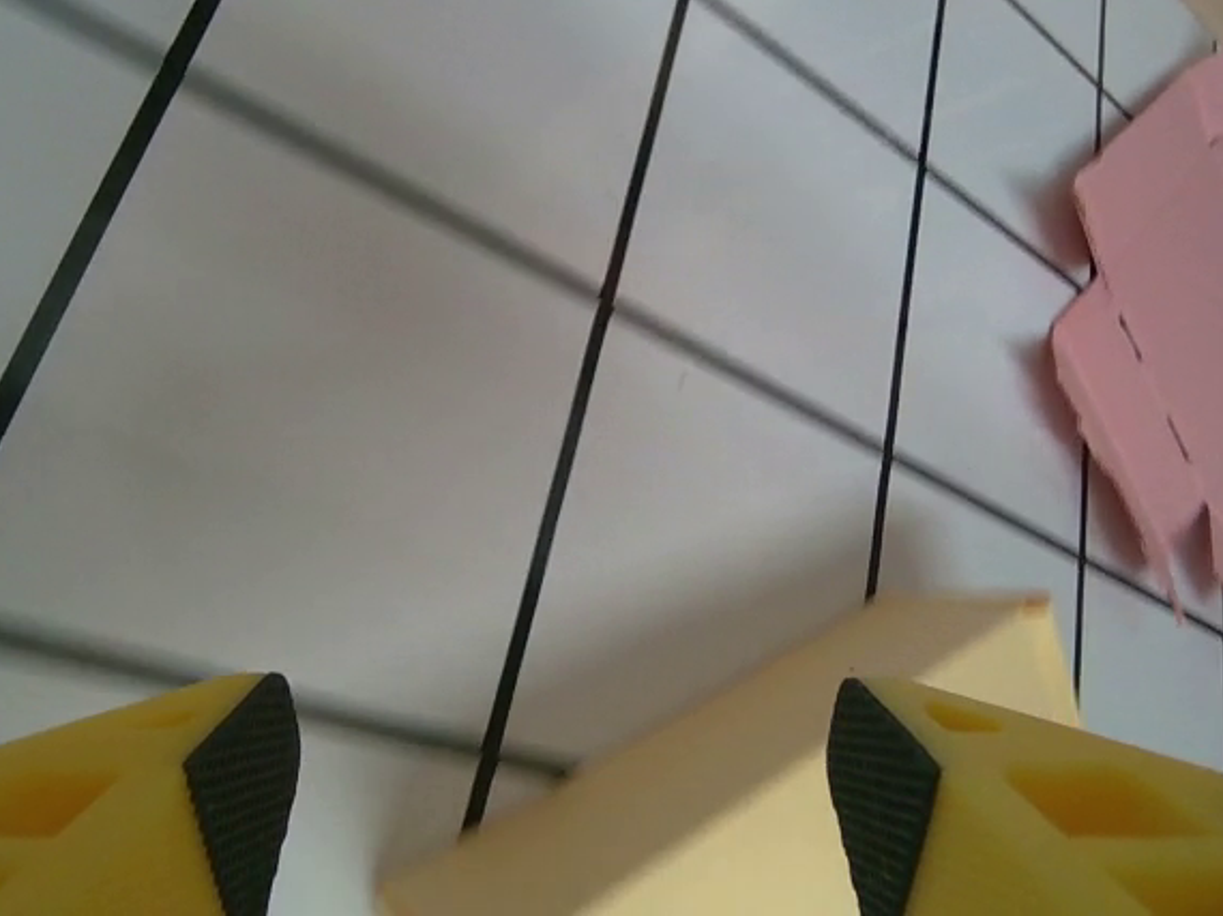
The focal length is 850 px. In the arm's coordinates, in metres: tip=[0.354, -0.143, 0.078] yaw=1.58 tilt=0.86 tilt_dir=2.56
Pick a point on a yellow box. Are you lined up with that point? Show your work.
Yellow box: at (728, 788)
Where the gripper would land if lowered vertically: (346, 668)
Error right in the picture ≈ 0.059 m
Error up in the picture ≈ -0.021 m
Picture right, in the arm's axes = (cos(yaw), sin(yaw)) = (cos(1.58), sin(1.58)) = (-0.009, 1.000)
Picture up, in the arm's axes = (-sin(yaw), cos(yaw)) = (-1.000, -0.009)
Move = error right × picture right + error up × picture up = 0.059 × (-0.009, 1.000) + (-0.021) × (-1.000, -0.009) = (0.020, 0.059) m
Target = tip + move = (0.354, -0.143) + (0.020, 0.059) = (0.374, -0.084) m
Length of the move = √(0.020² + 0.059²) = 0.062 m
Lined up (within 0.02 m)? 0.062 ≥ 0.02, so no
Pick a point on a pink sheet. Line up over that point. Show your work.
Pink sheet: at (1168, 316)
Where the gripper would land if lowered vertically: (346, 668)
Error right in the picture ≈ 0.331 m
Error up in the picture ≈ 0.122 m
Picture right, in the arm's axes = (cos(yaw), sin(yaw)) = (cos(1.58), sin(1.58)) = (-0.009, 1.000)
Picture up, in the arm's axes = (-sin(yaw), cos(yaw)) = (-1.000, -0.009)
Move = error right × picture right + error up × picture up = 0.331 × (-0.009, 1.000) + 0.122 × (-1.000, -0.009) = (-0.125, 0.330) m
Target = tip + move = (0.354, -0.143) + (-0.125, 0.330) = (0.229, 0.187) m
Length of the move = √((-0.125)² + 0.330²) = 0.353 m
Lined up before the move (within 0.02 m)? 0.353 ≥ 0.02, so no
